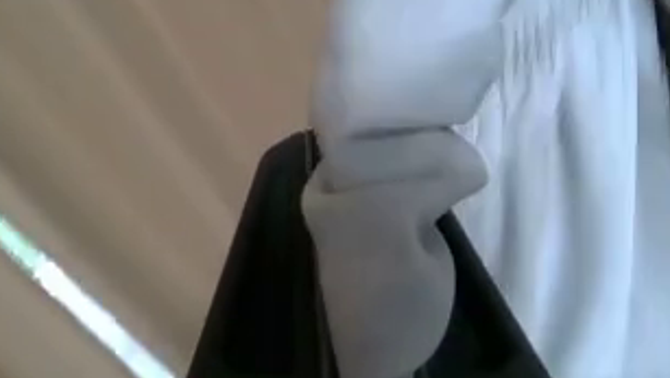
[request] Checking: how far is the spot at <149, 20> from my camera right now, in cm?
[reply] 75.6 centimetres
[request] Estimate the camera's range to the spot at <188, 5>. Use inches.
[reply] 30.9 inches
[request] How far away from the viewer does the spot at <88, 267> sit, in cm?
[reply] 79.3 centimetres
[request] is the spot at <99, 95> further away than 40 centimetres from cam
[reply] Yes
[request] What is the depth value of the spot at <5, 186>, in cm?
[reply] 69.6 centimetres
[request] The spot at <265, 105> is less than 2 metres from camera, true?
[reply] Yes
